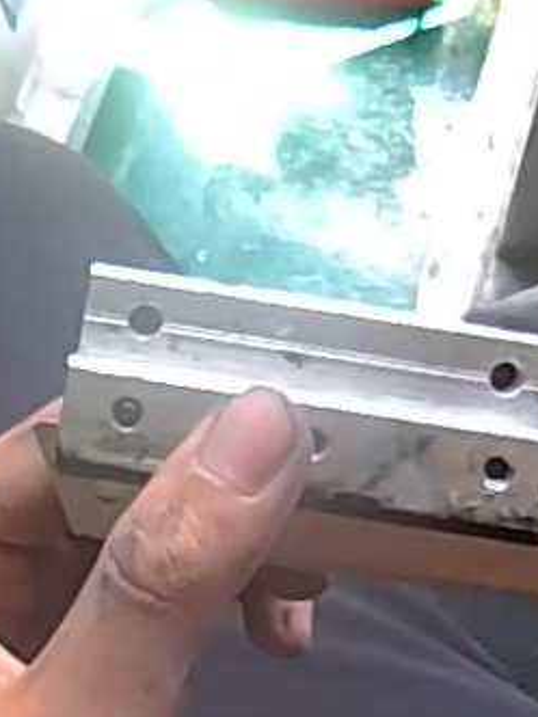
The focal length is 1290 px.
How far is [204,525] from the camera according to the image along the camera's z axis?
0.192 m

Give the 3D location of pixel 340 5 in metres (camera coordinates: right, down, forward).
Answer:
(0.067, -0.330, 1.183)

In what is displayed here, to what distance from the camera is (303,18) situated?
1181 mm

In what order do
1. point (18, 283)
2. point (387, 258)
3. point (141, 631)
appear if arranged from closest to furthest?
point (141, 631) < point (18, 283) < point (387, 258)

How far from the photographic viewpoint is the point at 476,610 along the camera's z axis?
488 millimetres

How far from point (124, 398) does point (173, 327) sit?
0.047 feet

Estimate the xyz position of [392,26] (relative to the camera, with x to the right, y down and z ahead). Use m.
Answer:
(0.115, -0.311, 1.187)

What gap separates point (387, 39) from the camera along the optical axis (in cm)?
118.8

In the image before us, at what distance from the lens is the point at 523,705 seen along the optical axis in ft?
1.578

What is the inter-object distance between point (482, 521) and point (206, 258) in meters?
0.948

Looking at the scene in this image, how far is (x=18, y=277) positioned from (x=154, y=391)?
1.221 ft

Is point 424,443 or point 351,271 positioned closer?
point 424,443

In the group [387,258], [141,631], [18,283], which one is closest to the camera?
[141,631]

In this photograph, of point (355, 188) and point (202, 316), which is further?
point (355, 188)

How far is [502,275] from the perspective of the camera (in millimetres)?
984

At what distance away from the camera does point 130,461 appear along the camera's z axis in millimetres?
206

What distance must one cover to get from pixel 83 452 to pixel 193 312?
2.8cm

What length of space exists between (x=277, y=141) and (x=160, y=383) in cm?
98.6

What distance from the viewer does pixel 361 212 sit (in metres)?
1.141

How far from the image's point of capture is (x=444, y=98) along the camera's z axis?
3.864 ft

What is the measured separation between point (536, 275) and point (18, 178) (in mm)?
503

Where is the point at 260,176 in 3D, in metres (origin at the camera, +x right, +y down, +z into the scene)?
(-0.008, -0.167, 1.166)
